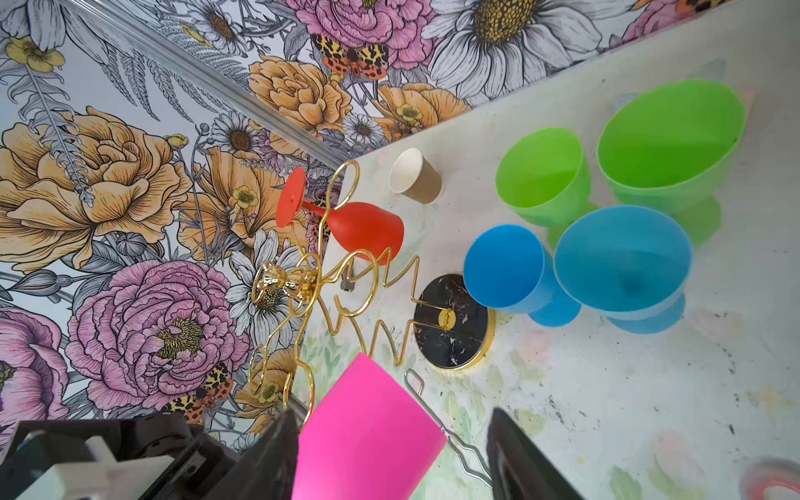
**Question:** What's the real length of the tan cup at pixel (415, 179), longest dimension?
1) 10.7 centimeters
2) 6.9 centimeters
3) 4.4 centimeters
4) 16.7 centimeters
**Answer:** 1)

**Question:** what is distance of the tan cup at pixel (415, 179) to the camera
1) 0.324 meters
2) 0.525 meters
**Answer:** 2)

